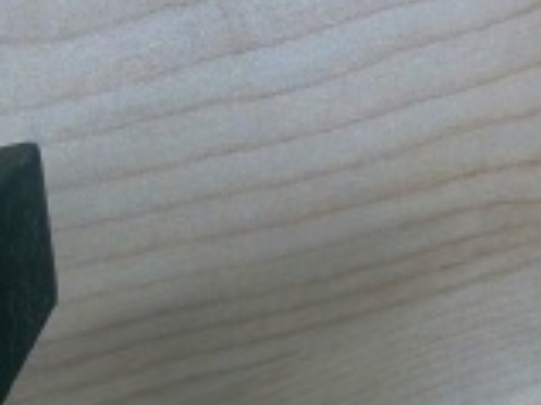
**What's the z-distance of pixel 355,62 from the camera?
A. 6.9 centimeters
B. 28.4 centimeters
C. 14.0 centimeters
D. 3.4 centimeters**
C

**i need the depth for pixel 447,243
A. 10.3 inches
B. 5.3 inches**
B

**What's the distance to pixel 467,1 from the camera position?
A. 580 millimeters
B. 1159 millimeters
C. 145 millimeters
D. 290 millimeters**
C

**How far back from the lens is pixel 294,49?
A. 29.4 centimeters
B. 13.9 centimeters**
B

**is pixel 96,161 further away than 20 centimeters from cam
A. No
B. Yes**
A

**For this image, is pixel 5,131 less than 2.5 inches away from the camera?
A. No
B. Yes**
A

